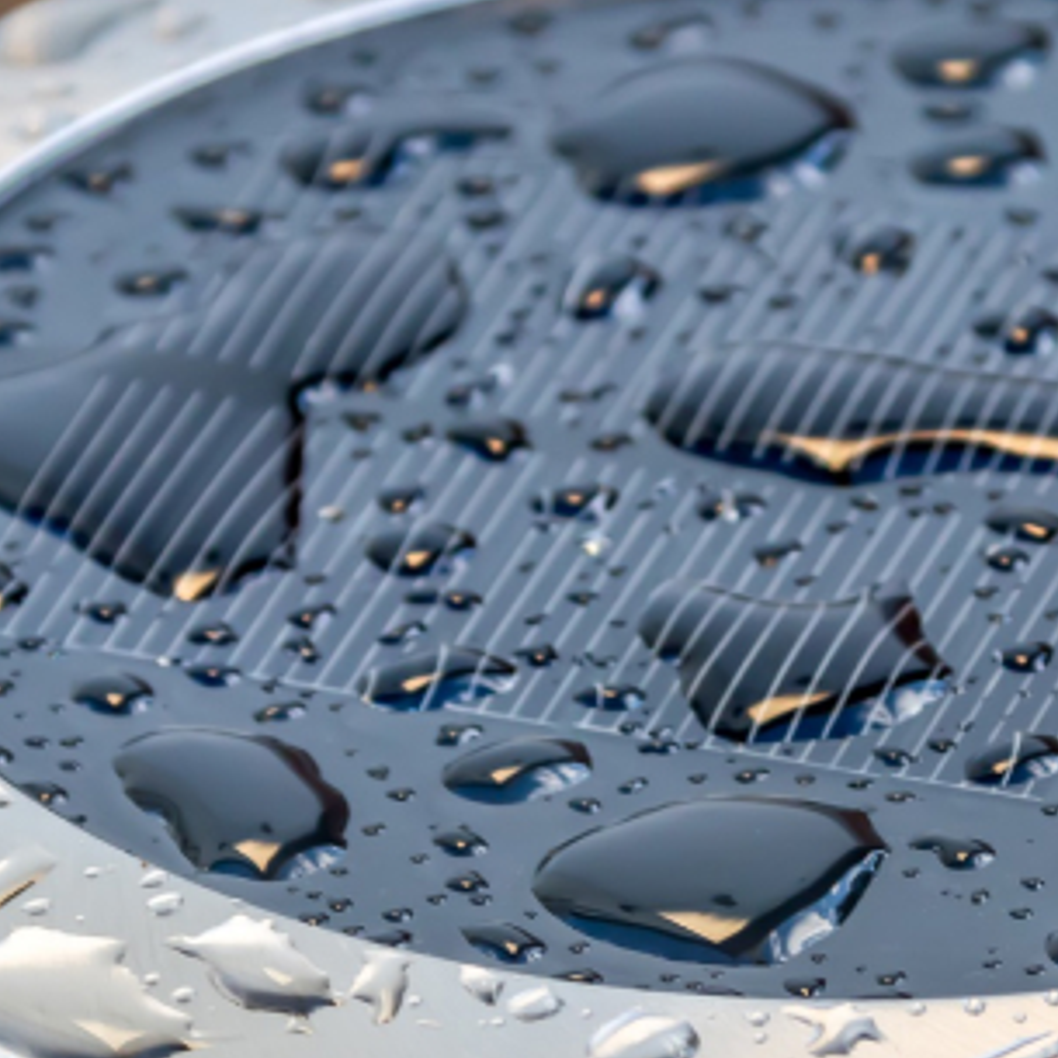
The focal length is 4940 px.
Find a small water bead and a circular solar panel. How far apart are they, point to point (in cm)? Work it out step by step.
Small water bead: pixel (702, 133), depth ~ 22.9 cm
Circular solar panel: pixel (862, 598), depth ~ 19.8 cm
Difference in the image plane ~ 2.3 cm
Depth difference = 22.9 - 19.8 = 3.1 cm
Total distance = sqrt(difference in the image plane**2 + depth difference**2) = sqrt(2.3**2 + 3.1**2) = 3.9 cm
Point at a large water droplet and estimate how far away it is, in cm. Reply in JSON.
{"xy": [948, 424], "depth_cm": 20.9}
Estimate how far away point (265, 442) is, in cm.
20.9
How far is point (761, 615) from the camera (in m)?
0.197
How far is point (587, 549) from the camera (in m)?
0.202
